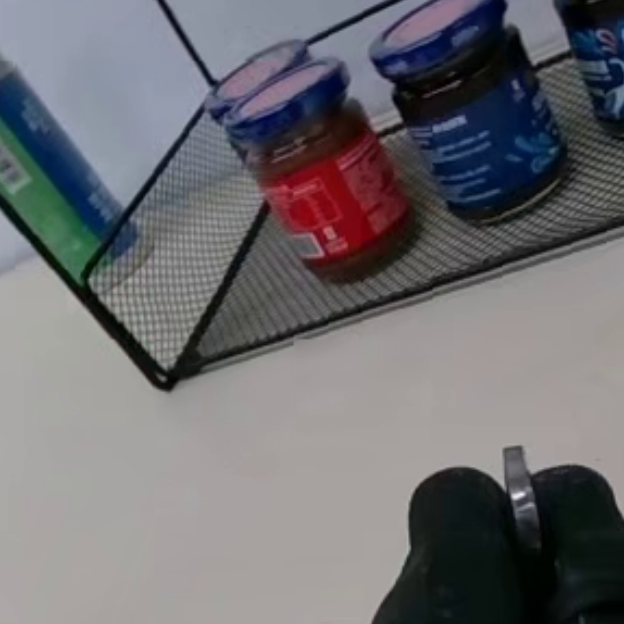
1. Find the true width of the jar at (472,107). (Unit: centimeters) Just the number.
5.2
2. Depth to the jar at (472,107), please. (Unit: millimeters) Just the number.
328
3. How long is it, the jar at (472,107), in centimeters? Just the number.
8.7
